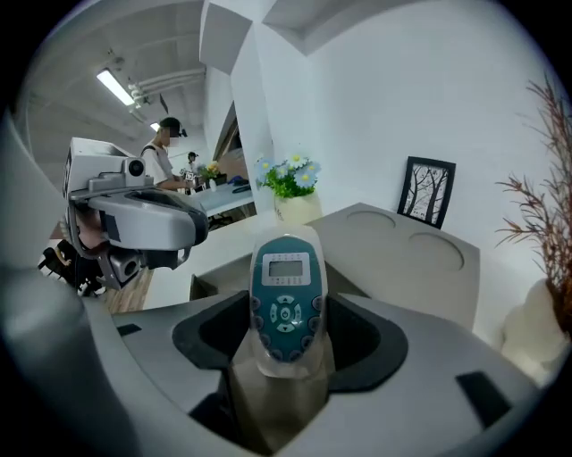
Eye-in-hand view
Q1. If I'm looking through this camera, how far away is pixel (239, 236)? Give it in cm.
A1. 34 centimeters

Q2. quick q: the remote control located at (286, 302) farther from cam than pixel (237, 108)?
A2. no

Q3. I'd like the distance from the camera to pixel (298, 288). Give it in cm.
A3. 9 centimeters

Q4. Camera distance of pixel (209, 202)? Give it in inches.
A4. 38 inches

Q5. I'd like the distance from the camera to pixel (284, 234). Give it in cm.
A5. 11 centimeters

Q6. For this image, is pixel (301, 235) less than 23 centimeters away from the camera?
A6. yes

